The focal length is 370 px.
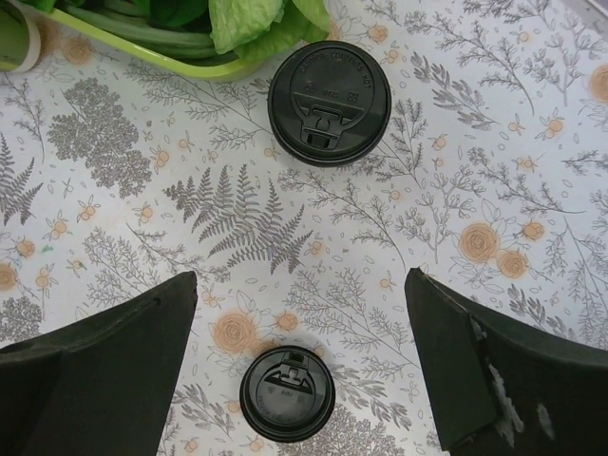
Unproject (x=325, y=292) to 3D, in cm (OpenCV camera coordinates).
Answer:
(2.1, 6.1, 38.2)

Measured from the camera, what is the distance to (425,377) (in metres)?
0.129

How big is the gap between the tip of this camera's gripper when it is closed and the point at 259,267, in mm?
239

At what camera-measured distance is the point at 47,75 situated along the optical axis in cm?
38.4

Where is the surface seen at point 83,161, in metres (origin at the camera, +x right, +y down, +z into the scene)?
(-0.231, -0.074, 0.386)

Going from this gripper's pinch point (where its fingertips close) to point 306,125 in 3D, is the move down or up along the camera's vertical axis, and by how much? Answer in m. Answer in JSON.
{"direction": "up", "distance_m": 0.093}

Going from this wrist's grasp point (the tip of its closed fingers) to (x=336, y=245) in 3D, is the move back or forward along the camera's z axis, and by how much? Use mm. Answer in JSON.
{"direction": "forward", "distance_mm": 231}

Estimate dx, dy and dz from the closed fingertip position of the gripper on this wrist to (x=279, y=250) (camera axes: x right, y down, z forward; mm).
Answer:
(-24, -1, 233)

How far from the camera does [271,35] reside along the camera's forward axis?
10.98 inches

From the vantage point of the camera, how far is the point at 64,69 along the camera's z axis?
38.4cm

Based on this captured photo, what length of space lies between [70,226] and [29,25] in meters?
0.199

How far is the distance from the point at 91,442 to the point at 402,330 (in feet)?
1.115

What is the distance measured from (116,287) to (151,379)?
1.054ft

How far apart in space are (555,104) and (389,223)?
203 millimetres

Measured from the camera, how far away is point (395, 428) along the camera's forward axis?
0.383 meters

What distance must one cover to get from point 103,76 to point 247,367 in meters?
0.336

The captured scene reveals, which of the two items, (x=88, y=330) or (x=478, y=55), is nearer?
(x=88, y=330)

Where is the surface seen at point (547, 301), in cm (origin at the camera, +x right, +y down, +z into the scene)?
(24.7, 7.0, 37.5)

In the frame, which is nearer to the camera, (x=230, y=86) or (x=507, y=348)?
(x=507, y=348)

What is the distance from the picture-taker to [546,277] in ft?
1.228

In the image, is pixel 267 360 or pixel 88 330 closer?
pixel 88 330

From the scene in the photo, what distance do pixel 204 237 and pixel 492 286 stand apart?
297 mm

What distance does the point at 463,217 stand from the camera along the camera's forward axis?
1.232 feet

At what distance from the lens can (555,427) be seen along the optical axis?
62mm

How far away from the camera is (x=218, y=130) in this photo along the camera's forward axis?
0.381 metres
